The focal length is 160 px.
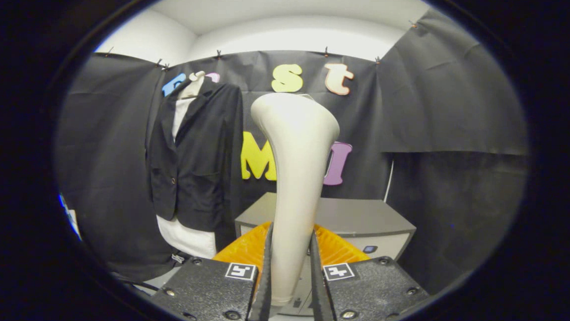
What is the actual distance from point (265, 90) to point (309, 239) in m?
0.912

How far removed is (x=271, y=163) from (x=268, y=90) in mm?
479

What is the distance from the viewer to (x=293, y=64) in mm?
821

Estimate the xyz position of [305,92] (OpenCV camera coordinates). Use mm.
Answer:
(111, -451, 839)

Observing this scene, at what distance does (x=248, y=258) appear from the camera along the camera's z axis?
79mm

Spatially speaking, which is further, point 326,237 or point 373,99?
point 373,99

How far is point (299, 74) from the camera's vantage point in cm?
82.8

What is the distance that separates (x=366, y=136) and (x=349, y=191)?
382 millimetres

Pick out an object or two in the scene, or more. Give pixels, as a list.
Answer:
- jacket [195, 162]
- steamer [294, 177]

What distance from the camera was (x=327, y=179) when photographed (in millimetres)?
877

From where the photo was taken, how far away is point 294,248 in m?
0.101

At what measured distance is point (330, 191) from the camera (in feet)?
2.911

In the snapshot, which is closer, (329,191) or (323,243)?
(323,243)

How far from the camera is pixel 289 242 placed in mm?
103

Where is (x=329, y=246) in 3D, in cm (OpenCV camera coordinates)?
(3.0, 6.9, 9.2)

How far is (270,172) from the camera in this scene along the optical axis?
892mm

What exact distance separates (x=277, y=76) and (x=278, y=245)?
97.2 centimetres

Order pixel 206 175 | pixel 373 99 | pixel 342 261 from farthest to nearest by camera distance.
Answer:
pixel 373 99 → pixel 206 175 → pixel 342 261
